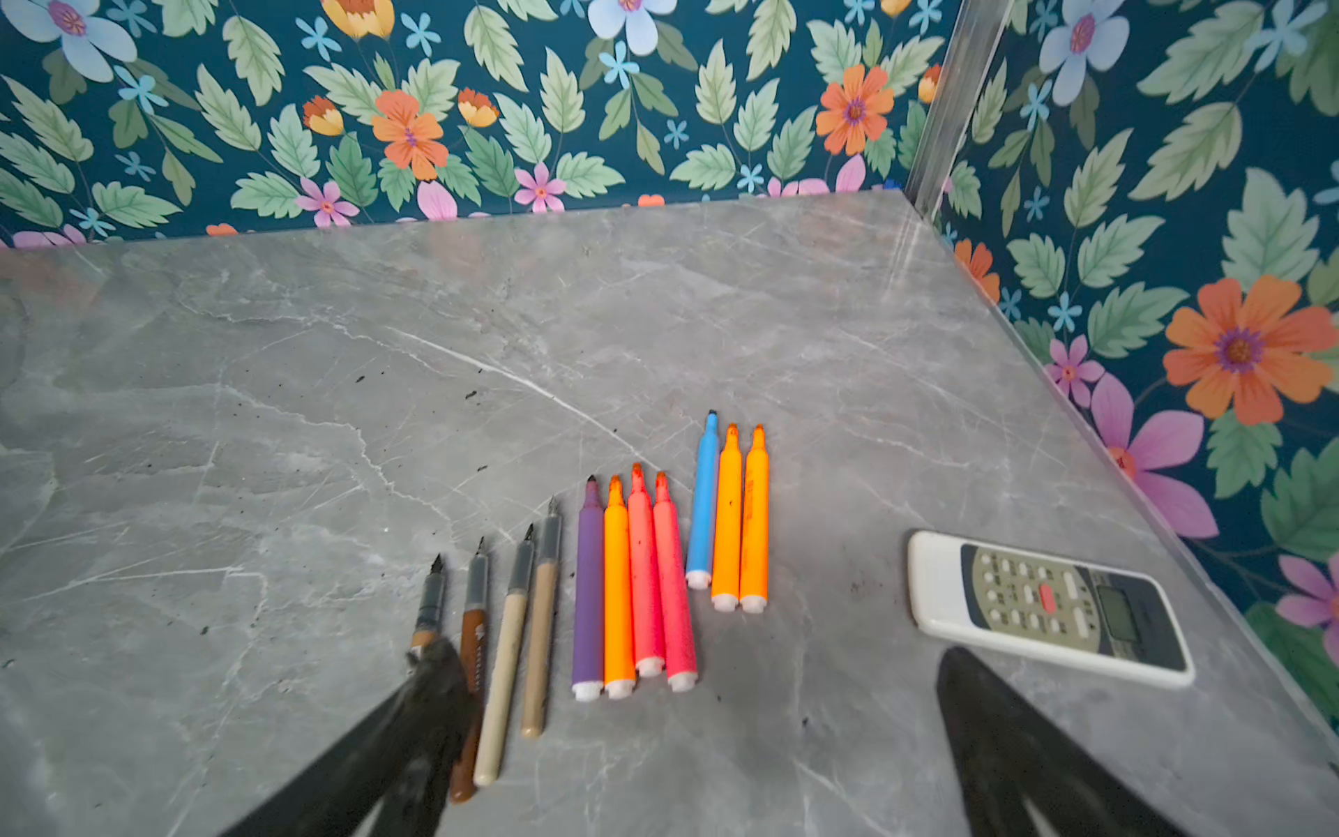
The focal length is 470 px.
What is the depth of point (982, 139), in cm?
50.9
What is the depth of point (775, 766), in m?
0.222
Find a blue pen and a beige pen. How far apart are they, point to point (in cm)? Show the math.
Blue pen: pixel (708, 448), depth ~ 31.8 cm
Beige pen: pixel (513, 605), depth ~ 26.0 cm
Offset in the image plane ~ 13.4 cm
Depth offset = 31.8 - 26.0 = 5.8 cm
Distance = sqrt(offset in the image plane**2 + depth offset**2) = sqrt(13.4**2 + 5.8**2) = 14.6 cm
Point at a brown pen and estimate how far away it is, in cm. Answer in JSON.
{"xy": [476, 588], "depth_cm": 27.1}
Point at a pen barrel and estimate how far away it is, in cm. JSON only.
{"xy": [546, 573], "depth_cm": 27.2}
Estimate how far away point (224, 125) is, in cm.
48.4
